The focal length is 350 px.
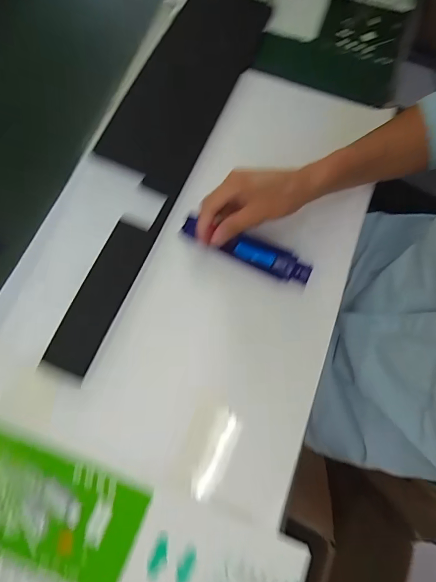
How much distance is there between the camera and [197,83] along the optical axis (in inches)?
18.80

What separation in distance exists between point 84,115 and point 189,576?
0.65m

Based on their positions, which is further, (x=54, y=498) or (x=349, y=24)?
(x=349, y=24)

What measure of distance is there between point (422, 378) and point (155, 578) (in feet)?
1.13

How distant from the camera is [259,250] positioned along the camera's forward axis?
419 mm

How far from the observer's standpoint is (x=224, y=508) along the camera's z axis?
39.1 centimetres

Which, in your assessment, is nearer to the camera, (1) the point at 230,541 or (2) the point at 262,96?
(1) the point at 230,541

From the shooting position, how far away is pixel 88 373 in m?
0.43

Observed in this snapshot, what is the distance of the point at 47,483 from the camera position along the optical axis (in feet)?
1.36

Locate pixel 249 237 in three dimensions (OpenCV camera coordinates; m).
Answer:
(0.043, -0.071, 0.416)

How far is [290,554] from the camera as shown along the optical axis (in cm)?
37.1

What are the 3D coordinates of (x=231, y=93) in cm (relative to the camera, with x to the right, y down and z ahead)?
(2.3, -29.6, 47.8)

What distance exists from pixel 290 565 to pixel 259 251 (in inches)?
12.72

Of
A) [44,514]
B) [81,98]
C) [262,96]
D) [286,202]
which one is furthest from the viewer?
[81,98]

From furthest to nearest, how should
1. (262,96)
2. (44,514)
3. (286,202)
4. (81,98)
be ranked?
(81,98) → (262,96) → (44,514) → (286,202)

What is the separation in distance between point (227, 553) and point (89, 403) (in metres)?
0.21

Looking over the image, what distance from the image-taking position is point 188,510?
1.285ft

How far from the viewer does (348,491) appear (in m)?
0.71

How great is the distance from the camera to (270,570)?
37.5 cm

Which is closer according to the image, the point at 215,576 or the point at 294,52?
the point at 215,576

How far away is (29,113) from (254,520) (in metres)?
0.68

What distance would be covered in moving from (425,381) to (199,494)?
0.899ft

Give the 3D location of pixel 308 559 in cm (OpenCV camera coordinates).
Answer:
(9.3, 25.7, 36.5)
